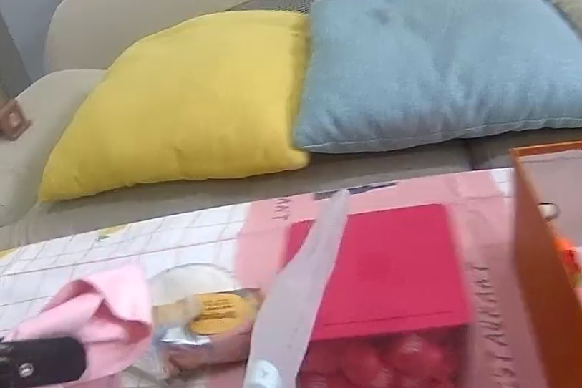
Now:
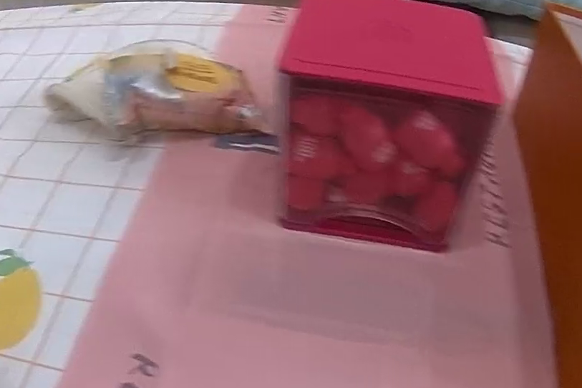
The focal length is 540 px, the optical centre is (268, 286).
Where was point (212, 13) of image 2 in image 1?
[224, 222]
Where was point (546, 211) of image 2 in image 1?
[550, 366]
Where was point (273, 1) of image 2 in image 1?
[276, 193]
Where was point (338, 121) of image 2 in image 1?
[337, 364]
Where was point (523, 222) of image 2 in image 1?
[533, 378]
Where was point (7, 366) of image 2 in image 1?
out of view
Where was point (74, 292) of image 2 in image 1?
out of view
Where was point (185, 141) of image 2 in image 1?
[223, 373]
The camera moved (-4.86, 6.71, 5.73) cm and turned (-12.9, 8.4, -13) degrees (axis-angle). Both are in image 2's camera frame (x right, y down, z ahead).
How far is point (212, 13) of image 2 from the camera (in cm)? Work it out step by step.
Match in image 1: (224, 222)
Lens distortion: too large to triangulate
Depth ≈ 54.7 cm
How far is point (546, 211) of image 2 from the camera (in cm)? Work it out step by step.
Match in image 1: (550, 366)
Lens distortion: too large to triangulate
Depth ≈ 34.0 cm
